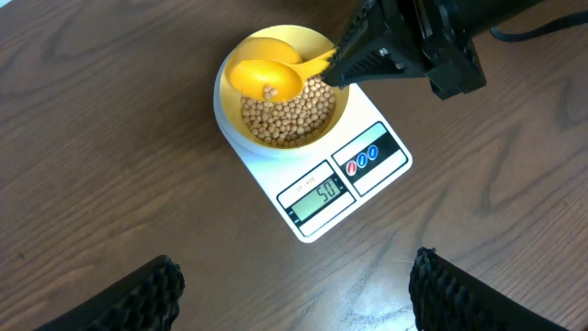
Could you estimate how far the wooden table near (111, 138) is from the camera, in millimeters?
The depth is 351 mm.
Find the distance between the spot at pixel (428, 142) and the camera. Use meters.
The depth is 0.342 m.
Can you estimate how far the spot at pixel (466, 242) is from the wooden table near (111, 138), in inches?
Somewhere around 16.6 in.
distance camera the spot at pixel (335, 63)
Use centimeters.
The camera is 22.3 cm from the spot at pixel (335, 63).
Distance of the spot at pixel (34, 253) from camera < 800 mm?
yes
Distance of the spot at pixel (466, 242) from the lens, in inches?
Approximately 12.8 in.
